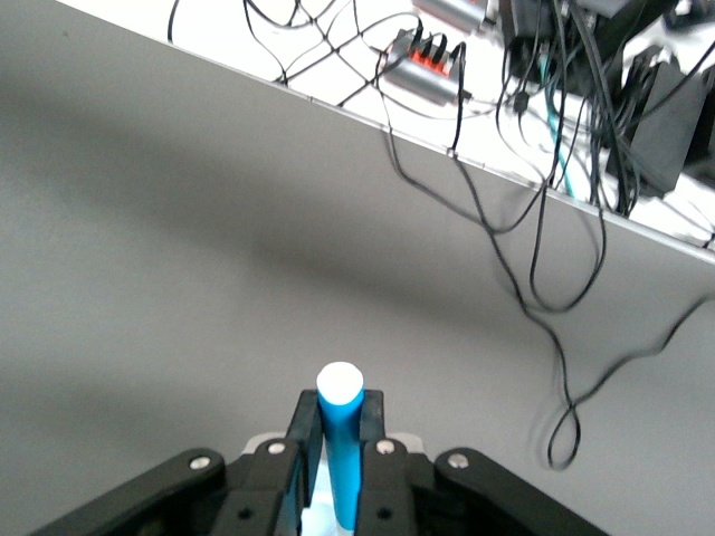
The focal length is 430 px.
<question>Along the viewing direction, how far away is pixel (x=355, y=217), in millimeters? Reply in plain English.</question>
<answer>Relative to the camera, pixel (x=355, y=217) sits at a depth of 480 mm.</answer>
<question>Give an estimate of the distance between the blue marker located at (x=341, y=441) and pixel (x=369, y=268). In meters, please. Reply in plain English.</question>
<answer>The real-world distance between the blue marker located at (x=341, y=441) and pixel (x=369, y=268) is approximately 0.329 m.</answer>
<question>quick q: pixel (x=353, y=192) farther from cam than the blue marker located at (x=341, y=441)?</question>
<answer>yes</answer>
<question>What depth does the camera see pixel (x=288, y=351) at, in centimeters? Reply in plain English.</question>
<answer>The estimated depth of pixel (x=288, y=351) from the camera is 44.7 cm.</answer>
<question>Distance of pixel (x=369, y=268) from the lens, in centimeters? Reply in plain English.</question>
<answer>Along the camera's viewing axis, pixel (x=369, y=268) is 47.5 cm out.</answer>
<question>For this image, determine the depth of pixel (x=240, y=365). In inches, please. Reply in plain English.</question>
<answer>Along the camera's viewing axis, pixel (x=240, y=365) is 17.2 in out.</answer>
